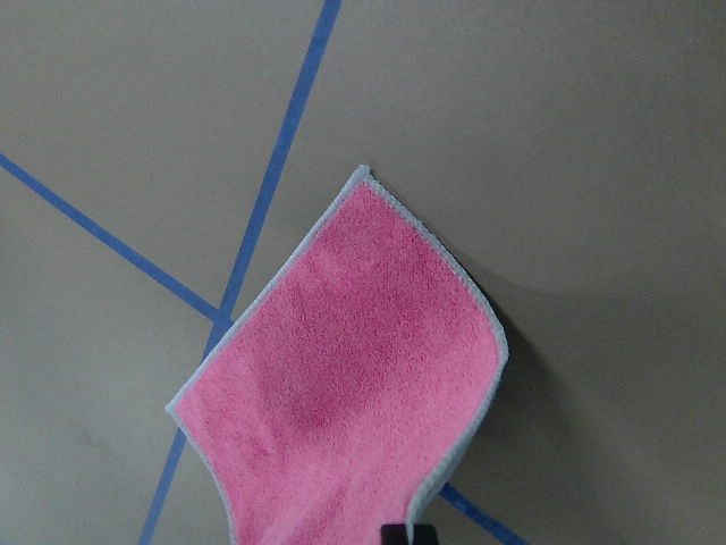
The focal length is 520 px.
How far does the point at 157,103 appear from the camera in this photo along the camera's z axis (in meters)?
0.344

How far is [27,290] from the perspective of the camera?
0.444 metres

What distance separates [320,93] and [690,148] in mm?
182

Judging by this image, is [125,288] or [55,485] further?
[55,485]

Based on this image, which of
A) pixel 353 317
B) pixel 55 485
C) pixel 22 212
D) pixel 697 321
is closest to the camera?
pixel 697 321

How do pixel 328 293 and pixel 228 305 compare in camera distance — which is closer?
pixel 328 293

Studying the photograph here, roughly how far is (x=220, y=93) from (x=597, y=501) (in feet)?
1.010

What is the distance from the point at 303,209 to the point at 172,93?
0.396ft

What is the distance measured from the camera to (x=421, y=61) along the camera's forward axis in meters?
0.263

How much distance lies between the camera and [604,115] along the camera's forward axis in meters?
0.231

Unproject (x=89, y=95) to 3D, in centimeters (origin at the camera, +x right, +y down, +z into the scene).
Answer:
(-19.5, -12.4, 37.1)

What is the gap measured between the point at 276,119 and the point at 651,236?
8.12 inches

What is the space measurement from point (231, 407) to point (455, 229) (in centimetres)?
19.7

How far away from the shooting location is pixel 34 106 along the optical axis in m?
0.399

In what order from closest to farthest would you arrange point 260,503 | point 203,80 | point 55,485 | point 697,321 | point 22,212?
point 697,321, point 203,80, point 260,503, point 22,212, point 55,485

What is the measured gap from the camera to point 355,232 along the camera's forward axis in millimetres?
292

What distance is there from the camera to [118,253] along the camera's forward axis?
0.385 metres

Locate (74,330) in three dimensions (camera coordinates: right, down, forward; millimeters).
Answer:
(-235, 49, 425)

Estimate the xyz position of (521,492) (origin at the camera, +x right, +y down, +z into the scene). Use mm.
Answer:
(84, 117, 277)

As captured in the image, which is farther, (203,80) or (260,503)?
(260,503)

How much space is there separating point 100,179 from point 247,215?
13.6 cm

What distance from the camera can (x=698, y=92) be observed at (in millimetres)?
214

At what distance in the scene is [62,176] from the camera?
0.399 metres
